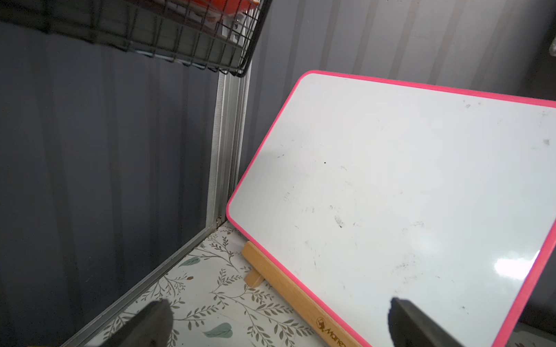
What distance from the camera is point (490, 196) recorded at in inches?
8.54

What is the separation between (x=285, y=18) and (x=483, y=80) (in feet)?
1.006

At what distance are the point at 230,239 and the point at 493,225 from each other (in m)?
0.354

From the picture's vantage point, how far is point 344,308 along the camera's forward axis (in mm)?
247

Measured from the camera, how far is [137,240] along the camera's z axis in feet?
1.013

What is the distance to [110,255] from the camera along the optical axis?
27.5 cm

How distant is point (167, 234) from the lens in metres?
0.365

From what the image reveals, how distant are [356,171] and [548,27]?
0.970 ft

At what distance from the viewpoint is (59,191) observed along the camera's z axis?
208 mm

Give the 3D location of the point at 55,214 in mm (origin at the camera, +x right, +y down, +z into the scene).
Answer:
(-204, 36, 210)

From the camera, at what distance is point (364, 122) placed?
0.306 meters

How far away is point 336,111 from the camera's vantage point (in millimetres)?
334

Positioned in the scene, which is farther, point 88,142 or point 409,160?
point 409,160

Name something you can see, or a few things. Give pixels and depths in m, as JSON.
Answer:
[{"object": "pink-framed whiteboard", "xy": [411, 196], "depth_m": 0.251}]

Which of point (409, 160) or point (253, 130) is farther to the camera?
point (253, 130)

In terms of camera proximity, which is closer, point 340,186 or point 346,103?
point 340,186

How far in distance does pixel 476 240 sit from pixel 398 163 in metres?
0.098

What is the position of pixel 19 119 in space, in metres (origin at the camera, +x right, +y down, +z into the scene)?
(-0.193, -0.038, 0.172)
